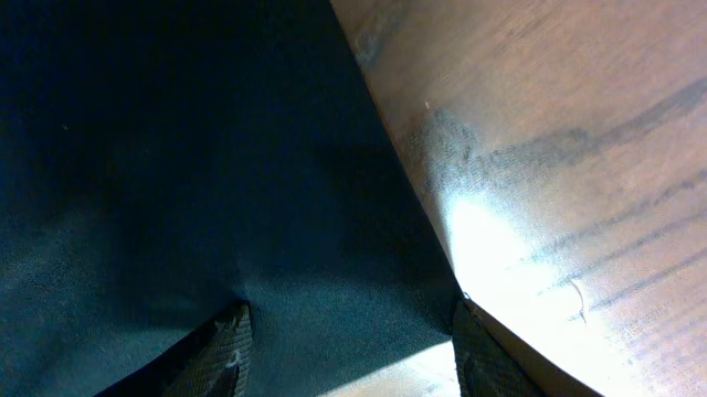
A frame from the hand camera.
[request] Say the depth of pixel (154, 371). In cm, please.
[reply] Estimated at 6 centimetres.
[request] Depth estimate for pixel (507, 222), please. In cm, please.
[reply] Around 9 centimetres.
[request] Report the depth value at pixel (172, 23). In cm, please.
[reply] Around 7 centimetres.
